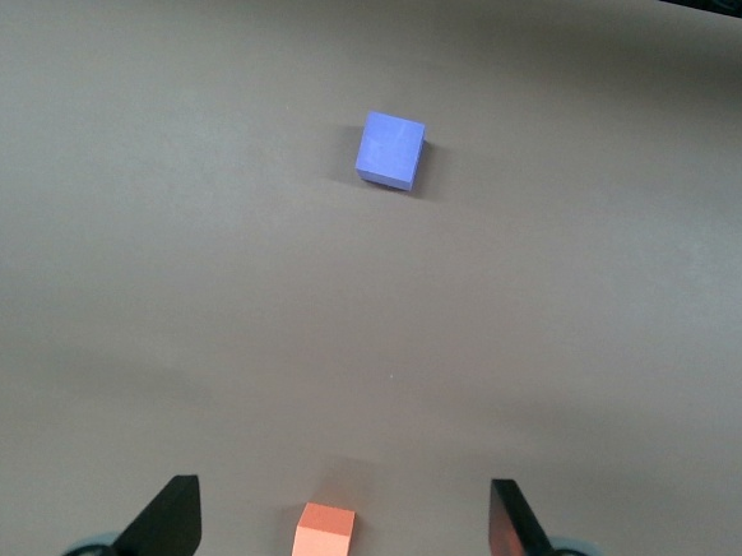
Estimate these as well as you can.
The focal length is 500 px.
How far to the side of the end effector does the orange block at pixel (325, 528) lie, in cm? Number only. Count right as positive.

-4.9

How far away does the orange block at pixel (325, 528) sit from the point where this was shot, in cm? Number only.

55.6

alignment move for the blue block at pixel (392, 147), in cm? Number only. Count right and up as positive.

(2.4, 18.2)

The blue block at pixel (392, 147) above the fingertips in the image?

yes

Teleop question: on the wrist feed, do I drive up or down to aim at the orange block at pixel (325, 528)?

down

